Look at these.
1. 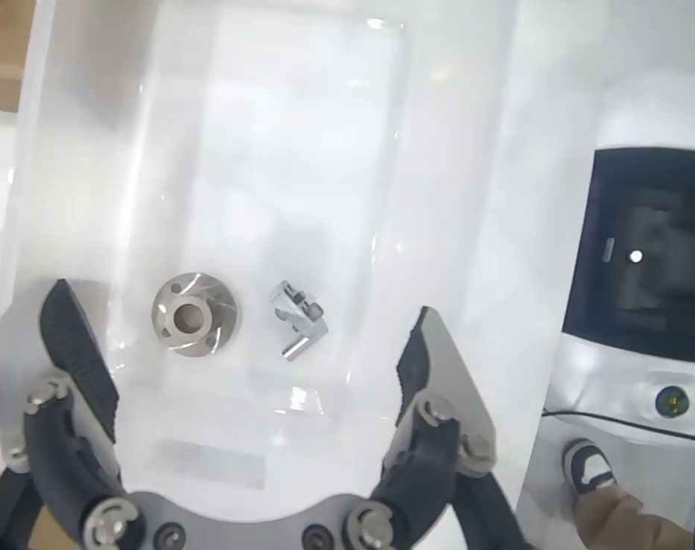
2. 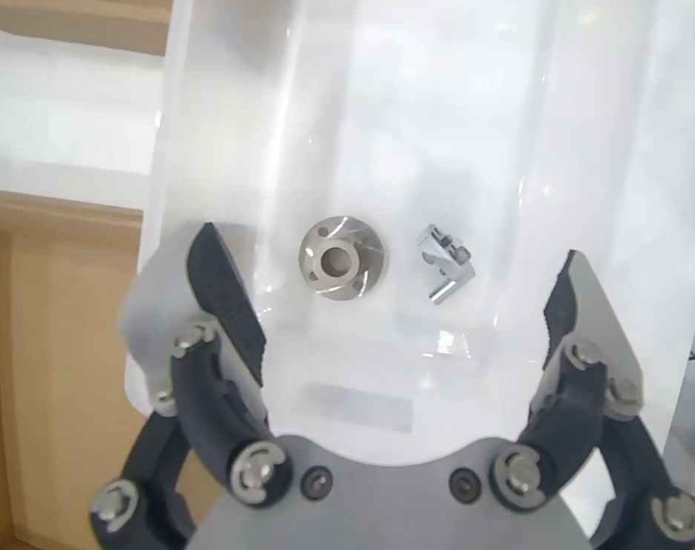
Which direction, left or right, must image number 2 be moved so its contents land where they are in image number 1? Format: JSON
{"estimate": "left"}
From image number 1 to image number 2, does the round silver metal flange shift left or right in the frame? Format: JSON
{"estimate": "right"}
